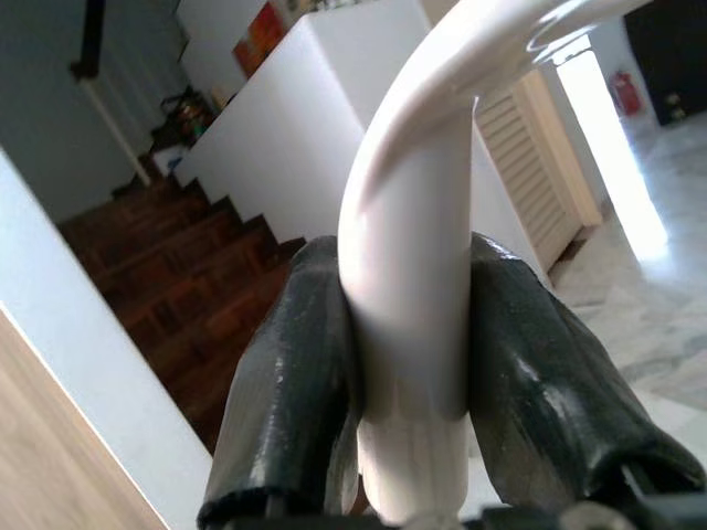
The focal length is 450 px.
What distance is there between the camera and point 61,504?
3.725 feet

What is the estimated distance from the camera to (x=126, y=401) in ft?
2.902

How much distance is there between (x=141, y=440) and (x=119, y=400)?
0.303 ft

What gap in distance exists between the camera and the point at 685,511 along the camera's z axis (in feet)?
0.260

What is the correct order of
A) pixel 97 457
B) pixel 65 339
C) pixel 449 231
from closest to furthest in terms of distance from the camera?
pixel 449 231, pixel 65 339, pixel 97 457

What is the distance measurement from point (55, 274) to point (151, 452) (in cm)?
40.0

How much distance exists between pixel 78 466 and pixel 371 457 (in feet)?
4.589

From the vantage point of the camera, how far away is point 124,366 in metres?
0.892

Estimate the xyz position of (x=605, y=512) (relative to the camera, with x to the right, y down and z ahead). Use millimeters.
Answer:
(43, 44, 76)

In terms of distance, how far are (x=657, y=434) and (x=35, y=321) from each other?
1000 millimetres

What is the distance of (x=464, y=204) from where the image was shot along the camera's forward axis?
65mm

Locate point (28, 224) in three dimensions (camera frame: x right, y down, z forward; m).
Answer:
(-0.619, -0.062, 0.844)

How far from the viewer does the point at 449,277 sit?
65mm

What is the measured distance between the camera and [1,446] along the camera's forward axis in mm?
1086

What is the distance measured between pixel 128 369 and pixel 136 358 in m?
0.025

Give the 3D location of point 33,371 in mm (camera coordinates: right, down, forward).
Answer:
(-817, 292, 1133)

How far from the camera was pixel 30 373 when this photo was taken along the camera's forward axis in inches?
44.57

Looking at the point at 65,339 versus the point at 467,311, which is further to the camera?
the point at 65,339

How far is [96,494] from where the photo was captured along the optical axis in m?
1.179

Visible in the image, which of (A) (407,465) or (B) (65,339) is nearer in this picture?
(A) (407,465)

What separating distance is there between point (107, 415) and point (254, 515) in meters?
0.950

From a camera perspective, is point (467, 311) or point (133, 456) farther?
point (133, 456)

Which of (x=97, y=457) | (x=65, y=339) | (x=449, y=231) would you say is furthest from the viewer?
(x=97, y=457)
